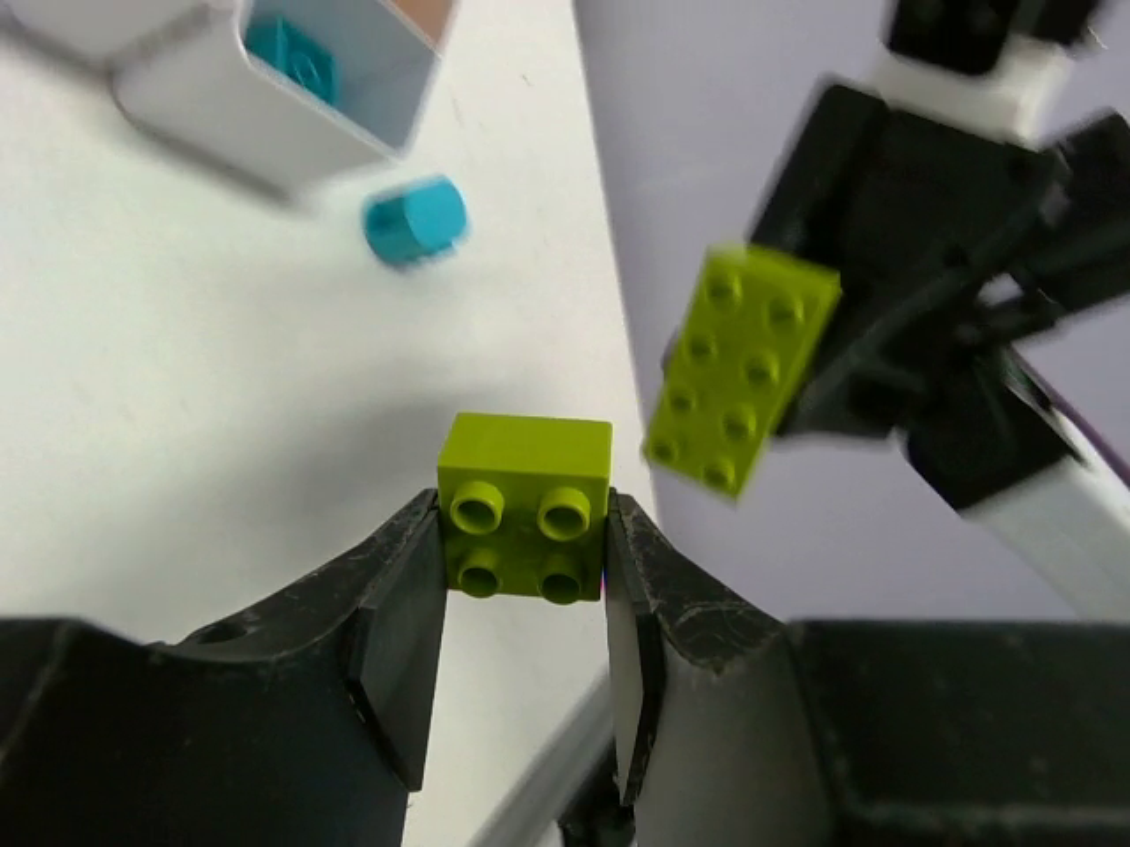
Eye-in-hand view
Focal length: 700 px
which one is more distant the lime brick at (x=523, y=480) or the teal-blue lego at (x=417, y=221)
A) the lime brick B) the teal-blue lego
B
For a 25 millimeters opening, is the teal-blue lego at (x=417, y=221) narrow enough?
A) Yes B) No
B
